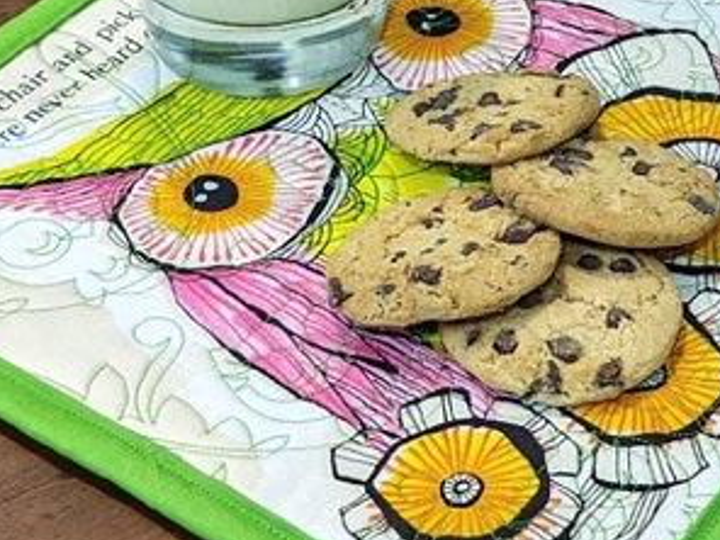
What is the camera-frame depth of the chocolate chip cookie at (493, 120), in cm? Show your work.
Edge pixels: (384, 125), (597, 116)
True span across the line of sight ≈ 6.1 cm
Span in the image = sqrt((597 - 384)^2 + (125 - 116)^2) = 213 px
Focal length ≈ 1750 px
Distance = focal length * true span / span in the image = 1750 * 6.1 / 213 = 50.1 cm
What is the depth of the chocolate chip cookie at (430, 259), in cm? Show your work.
Edge pixels: (325, 278), (562, 241)
True span across the line of sight ≈ 6.2 cm
Span in the image = sqrt((562 - 325)^2 + (278 - 241)^2) = 240 px
Distance = focal length * true span / span in the image = 1750 * 6.2 / 240 = 45.2 cm
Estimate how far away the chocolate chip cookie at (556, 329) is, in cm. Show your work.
Edge pixels: (442, 329), (682, 329)
True span across the line of sight ≈ 6.0 cm
Span in the image = 682 - 442 = 240 px
Distance = focal length * true span / span in the image = 1750 * 6.0 / 240 = 43.8 cm
